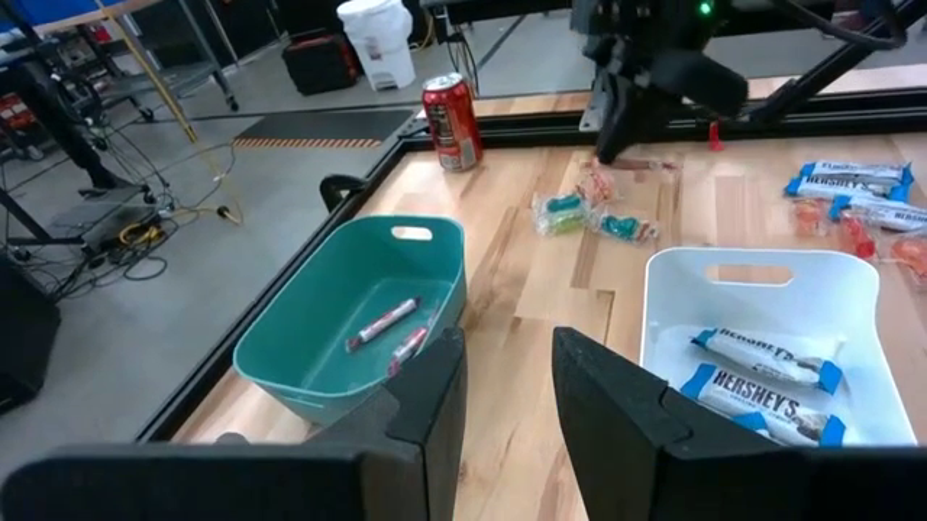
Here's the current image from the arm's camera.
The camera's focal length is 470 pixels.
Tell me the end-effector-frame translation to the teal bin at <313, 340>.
15.8 centimeters to the left, 16.5 centimeters down and 29.7 centimeters forward.
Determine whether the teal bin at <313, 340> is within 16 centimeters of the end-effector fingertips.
No.
